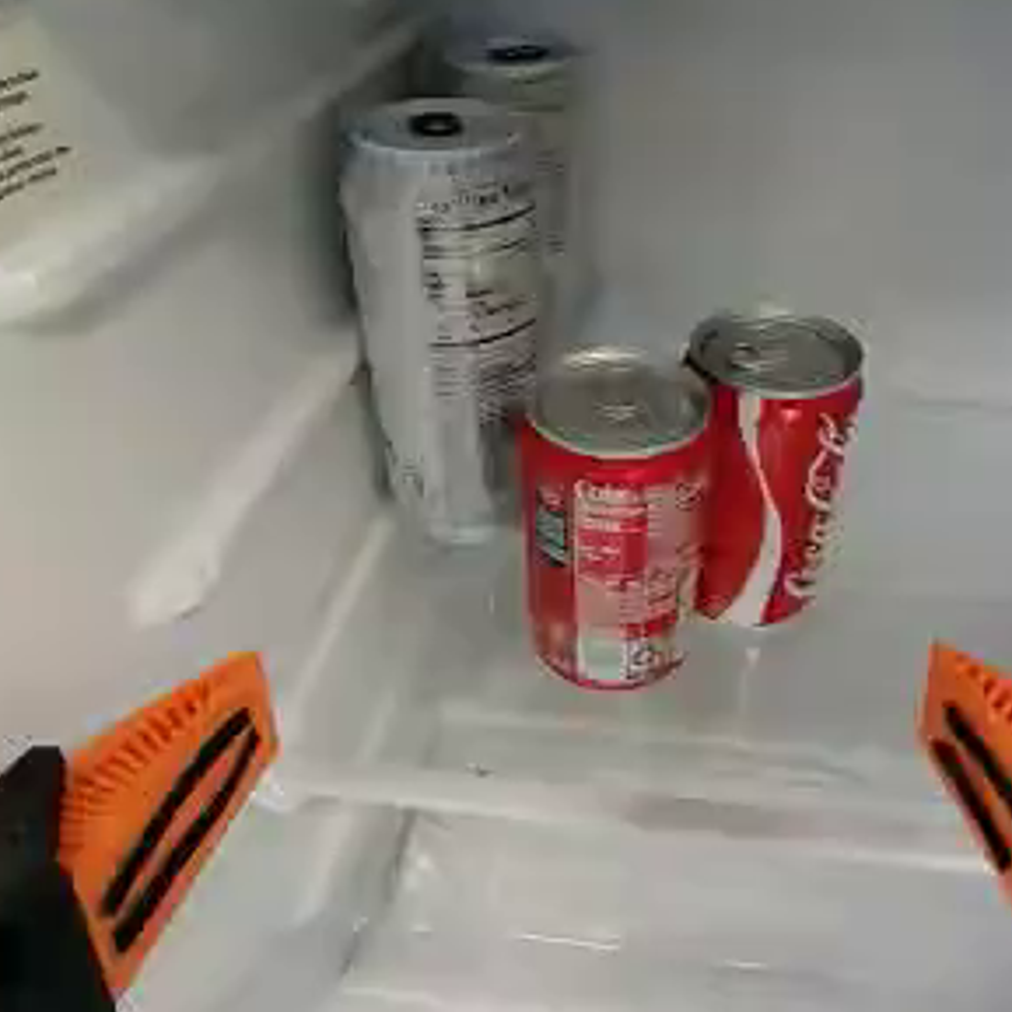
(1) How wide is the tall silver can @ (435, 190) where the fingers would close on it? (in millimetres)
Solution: 60 millimetres
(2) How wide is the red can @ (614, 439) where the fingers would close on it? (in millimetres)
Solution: 53 millimetres
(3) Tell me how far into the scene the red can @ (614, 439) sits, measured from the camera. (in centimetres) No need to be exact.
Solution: 24 centimetres
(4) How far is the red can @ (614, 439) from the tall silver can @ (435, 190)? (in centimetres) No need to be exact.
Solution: 10 centimetres
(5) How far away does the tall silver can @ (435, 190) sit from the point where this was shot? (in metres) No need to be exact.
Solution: 0.26 metres
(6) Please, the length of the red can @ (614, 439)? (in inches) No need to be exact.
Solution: 4 inches
